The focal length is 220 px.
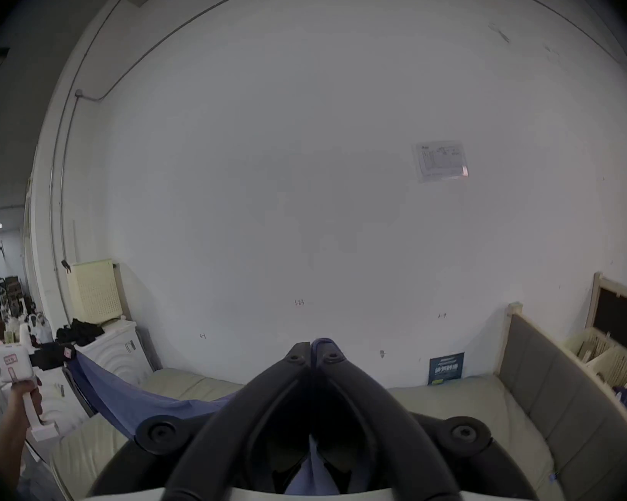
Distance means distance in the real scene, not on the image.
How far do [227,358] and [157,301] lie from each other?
62.6cm

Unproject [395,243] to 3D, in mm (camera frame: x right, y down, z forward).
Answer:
(318, -27, 806)

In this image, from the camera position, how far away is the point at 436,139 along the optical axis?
0.714 meters

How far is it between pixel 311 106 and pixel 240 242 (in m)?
0.689

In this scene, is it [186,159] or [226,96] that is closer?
[226,96]

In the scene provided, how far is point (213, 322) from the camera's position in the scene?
106.2cm

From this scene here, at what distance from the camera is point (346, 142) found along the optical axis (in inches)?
31.60

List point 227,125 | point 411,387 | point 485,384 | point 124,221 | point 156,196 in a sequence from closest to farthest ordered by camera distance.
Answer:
point 485,384, point 411,387, point 227,125, point 156,196, point 124,221

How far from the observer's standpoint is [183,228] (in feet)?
3.413

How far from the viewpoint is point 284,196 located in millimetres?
887

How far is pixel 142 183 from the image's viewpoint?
1103mm

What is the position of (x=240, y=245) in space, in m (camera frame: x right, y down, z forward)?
(-0.334, -0.023, 0.962)

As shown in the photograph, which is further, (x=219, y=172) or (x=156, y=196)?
(x=156, y=196)

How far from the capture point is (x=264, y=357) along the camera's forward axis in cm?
100.4

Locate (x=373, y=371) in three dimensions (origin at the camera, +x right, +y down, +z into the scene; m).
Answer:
(0.277, 0.561, 0.884)

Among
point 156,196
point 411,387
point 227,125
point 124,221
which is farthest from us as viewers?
point 124,221

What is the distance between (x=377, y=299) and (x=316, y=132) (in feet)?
2.417

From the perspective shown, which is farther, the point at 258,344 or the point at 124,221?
the point at 124,221

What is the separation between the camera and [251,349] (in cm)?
101.7

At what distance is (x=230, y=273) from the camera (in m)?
0.995

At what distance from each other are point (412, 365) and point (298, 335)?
55.0 cm

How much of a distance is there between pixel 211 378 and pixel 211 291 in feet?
1.921

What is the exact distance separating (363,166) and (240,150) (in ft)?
1.852
